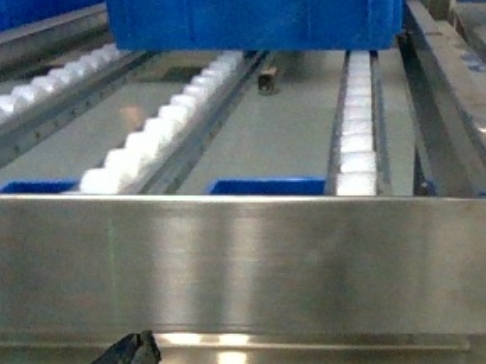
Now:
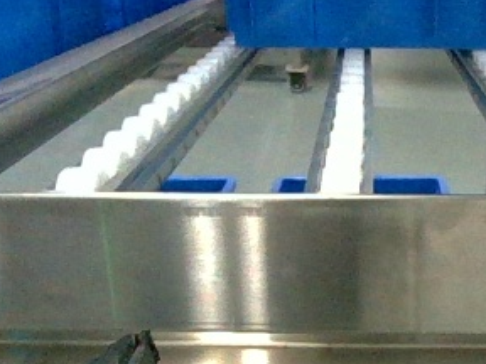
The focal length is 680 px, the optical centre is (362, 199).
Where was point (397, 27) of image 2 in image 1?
[272, 29]
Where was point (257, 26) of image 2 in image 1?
[134, 28]
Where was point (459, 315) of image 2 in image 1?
[160, 315]
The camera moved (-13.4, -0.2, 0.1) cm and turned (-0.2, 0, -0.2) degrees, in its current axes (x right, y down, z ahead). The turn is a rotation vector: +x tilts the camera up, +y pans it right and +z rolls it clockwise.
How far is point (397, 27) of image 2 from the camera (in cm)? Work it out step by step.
In image 1: (272, 29)
Lens distortion: small
Corrected for the turn = (272, 29) rotated by (0.2, 0, 0.2) degrees = (273, 26)
Shift in x = 273 − 397 = -124 px
Pixels from centre = 273 − 362 = -89 px
Depth = (focal length × move right − pixels from centre × move ahead) ÷ shift = (680 × (-13.4) − (-89) × 0.1) ÷ (-124) = (-9112 − (-8.9)) ÷ (-124) = -9103.1 ÷ (-124) = 73.4 cm
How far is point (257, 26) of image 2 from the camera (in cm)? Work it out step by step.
In image 1: (134, 28)
Lens distortion: small
Corrected for the turn = (134, 28) rotated by (0.2, 0, 0.2) degrees = (134, 25)
Shift in x = 134 − 257 = -123 px
Pixels from centre = 134 − 362 = -228 px
Depth = (focal length × move right − pixels from centre × move ahead) ÷ shift = (680 × (-13.4) − (-228) × 0.1) ÷ (-123) = (-9112 − (-22.8)) ÷ (-123) = -9089.2 ÷ (-123) = 73.9 cm
